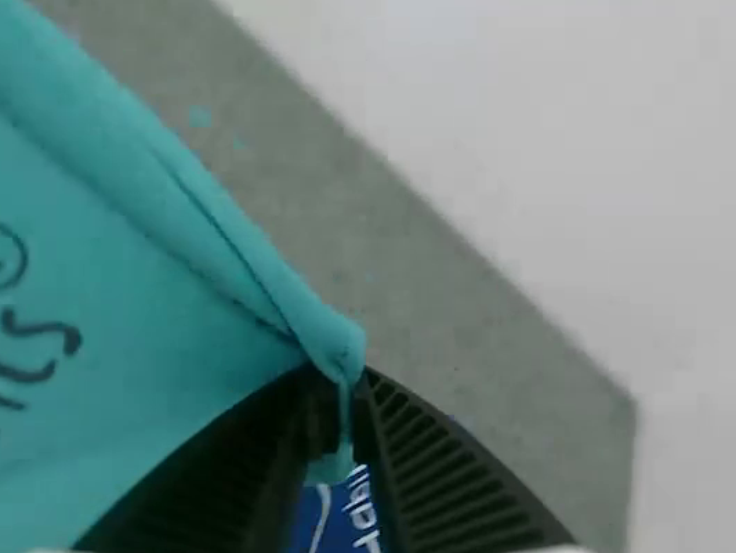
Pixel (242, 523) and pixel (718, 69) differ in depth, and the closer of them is pixel (242, 523).
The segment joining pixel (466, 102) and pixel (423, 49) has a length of 6.1cm.
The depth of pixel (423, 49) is 52.7cm.
